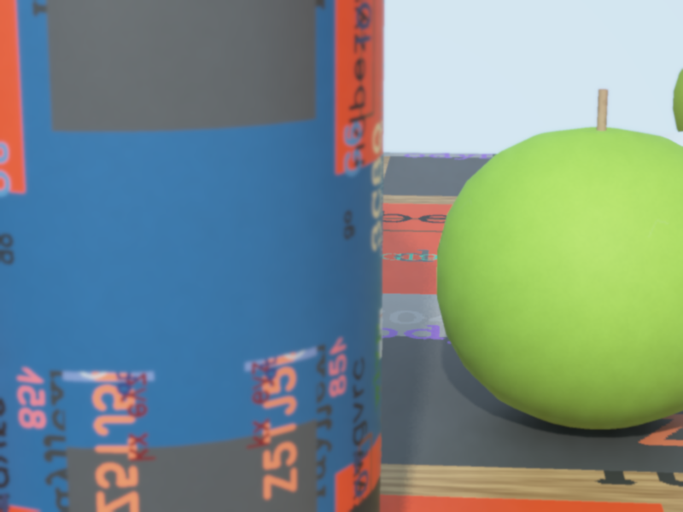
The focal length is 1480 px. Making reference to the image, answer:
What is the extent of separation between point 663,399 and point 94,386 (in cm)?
18.7

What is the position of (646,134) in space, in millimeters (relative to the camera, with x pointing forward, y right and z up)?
(370, 76, 30)

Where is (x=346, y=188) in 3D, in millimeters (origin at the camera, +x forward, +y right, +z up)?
(213, 1, 10)

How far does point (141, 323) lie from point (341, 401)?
0.036 meters

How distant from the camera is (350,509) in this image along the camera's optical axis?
0.226 metres

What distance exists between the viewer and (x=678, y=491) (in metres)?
0.337

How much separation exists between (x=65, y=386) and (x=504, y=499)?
154 mm

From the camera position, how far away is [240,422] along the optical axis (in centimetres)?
20.7

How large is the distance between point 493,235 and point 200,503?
159mm

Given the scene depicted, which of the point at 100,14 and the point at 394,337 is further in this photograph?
the point at 394,337

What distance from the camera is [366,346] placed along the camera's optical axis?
0.225 meters

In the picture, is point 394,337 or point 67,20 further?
point 394,337

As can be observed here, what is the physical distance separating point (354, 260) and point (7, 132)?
0.177 feet

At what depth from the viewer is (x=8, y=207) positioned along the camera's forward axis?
198mm

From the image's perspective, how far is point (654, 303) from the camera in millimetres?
338

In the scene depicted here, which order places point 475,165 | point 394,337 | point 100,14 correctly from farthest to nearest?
point 475,165 → point 394,337 → point 100,14

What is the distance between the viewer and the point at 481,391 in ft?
1.330

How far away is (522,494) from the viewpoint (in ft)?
1.098

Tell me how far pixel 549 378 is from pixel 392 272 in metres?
0.190

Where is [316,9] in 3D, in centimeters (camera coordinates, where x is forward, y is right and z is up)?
(20.2, -0.3, 3.4)

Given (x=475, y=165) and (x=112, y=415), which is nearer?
(x=112, y=415)

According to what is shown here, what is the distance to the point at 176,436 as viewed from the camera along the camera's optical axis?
0.204m

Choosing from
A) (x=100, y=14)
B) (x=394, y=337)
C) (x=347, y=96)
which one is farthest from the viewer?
(x=394, y=337)
